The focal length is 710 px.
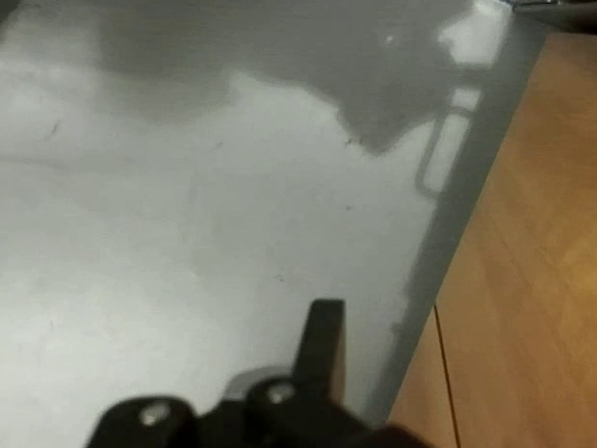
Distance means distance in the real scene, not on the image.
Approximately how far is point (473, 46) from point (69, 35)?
0.523m

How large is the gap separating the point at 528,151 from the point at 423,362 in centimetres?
29.4

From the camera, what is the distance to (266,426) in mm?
109

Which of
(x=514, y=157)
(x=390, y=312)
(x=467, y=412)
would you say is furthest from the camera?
(x=390, y=312)

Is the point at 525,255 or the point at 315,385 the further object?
the point at 525,255

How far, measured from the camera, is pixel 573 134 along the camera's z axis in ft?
1.895

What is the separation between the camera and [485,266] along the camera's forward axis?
2.361 feet

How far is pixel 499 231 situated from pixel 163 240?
519 mm

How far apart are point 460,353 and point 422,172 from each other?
1.147ft

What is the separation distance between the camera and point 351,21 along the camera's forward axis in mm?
927

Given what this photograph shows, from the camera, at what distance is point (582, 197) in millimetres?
500

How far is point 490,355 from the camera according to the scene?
58.7 cm

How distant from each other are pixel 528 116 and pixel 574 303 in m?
0.383

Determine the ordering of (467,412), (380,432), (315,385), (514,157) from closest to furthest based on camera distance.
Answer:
(380,432) → (315,385) → (467,412) → (514,157)

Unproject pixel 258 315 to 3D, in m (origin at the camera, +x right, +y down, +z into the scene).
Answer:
(-0.057, 0.136, 1.064)

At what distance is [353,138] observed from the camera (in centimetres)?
97.3

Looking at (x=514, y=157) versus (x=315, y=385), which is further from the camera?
(x=514, y=157)

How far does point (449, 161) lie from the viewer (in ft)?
3.161

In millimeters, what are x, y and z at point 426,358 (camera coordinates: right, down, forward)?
(156, 165, 846)

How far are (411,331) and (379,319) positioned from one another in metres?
0.052

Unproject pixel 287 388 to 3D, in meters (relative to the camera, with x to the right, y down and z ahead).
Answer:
(-0.002, 0.027, 0.116)

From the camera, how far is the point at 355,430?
10.3cm

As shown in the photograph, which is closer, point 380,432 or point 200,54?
point 380,432
